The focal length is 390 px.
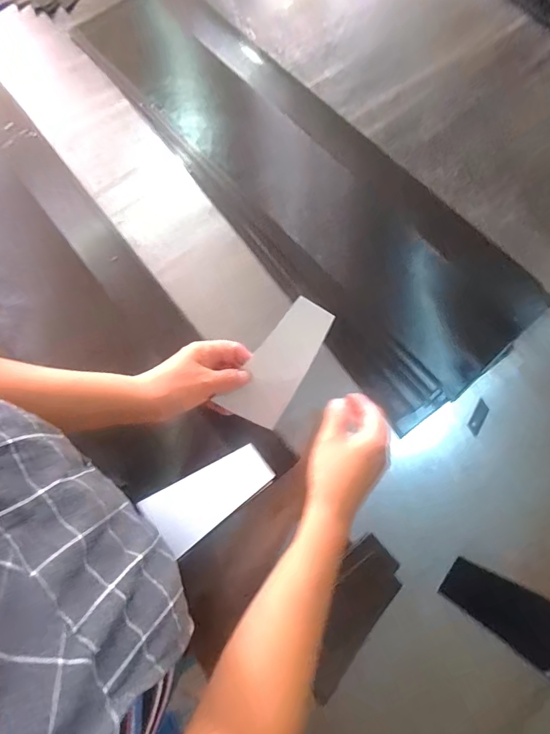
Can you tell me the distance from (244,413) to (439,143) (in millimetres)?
536

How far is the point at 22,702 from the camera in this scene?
0.564 feet

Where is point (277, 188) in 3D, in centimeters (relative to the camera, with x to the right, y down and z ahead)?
(0.3, -26.4, 57.6)

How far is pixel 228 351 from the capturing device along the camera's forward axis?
413 millimetres

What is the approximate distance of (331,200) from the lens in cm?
56.4

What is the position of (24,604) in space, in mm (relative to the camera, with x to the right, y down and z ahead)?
(-128, 122, 200)

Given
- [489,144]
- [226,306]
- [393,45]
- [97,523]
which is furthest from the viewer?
[393,45]

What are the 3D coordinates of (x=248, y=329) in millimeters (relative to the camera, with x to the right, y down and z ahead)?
(-36, -51, 531)

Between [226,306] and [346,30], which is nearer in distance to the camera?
[226,306]

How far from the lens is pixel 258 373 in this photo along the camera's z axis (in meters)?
0.432

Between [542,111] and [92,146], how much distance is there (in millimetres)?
789

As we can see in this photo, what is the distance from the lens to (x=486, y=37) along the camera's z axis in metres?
0.681

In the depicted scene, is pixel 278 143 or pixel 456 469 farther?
pixel 278 143

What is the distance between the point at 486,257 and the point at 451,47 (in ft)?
1.393

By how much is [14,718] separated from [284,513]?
332 millimetres

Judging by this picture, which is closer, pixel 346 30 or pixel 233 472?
pixel 233 472

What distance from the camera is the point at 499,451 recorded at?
0.505 meters

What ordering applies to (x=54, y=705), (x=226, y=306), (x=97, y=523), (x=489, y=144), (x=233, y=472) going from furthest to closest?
(x=489, y=144) > (x=226, y=306) > (x=233, y=472) > (x=97, y=523) > (x=54, y=705)

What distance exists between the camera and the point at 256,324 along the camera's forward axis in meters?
0.530

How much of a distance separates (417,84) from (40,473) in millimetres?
785

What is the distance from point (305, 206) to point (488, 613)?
1.860 ft

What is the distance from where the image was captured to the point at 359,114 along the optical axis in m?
0.640

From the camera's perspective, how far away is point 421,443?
50.4cm
